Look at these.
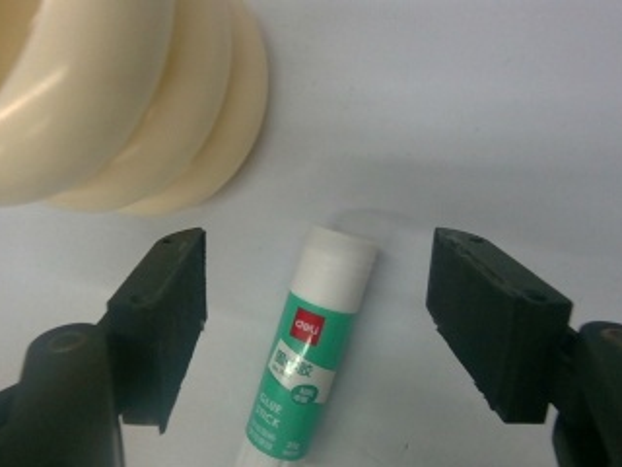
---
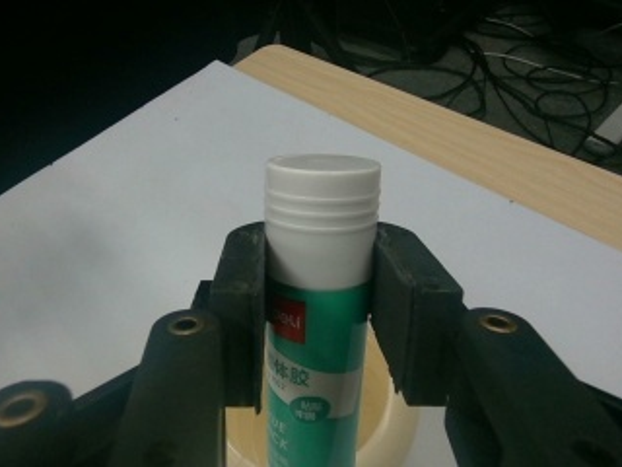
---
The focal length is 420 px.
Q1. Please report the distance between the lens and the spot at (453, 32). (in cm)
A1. 164.8cm.

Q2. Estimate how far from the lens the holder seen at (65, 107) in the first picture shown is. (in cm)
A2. 9.0cm.

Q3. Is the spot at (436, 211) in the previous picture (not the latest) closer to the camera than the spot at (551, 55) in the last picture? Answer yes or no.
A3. Yes.

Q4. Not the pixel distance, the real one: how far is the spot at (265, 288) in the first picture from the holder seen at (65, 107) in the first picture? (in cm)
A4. 10.6cm.

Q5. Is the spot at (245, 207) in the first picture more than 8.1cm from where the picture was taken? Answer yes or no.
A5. Yes.

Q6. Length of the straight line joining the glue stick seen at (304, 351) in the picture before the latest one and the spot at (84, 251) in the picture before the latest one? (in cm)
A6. 12.9cm.

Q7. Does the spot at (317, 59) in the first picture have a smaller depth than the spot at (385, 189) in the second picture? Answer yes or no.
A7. Yes.

